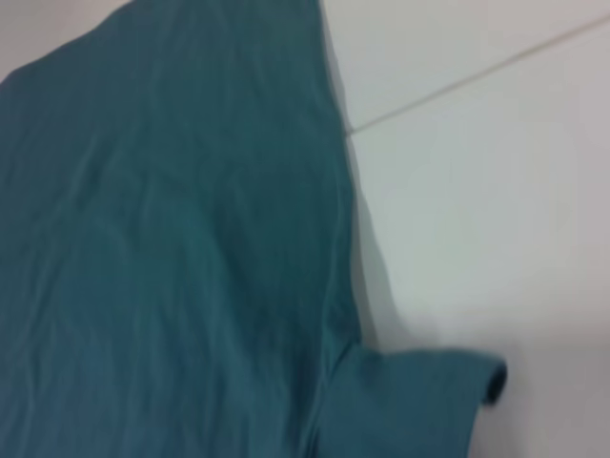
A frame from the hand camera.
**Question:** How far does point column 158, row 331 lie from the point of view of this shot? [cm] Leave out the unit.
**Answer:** 35.9

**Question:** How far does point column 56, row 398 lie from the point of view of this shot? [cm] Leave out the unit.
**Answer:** 37.6

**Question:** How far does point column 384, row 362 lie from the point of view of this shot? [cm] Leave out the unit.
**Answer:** 27.7

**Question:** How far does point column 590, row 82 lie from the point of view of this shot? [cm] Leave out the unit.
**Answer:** 29.7

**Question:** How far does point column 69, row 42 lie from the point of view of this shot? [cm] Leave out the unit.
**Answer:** 62.4

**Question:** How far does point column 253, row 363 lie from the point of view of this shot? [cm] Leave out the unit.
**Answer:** 31.2

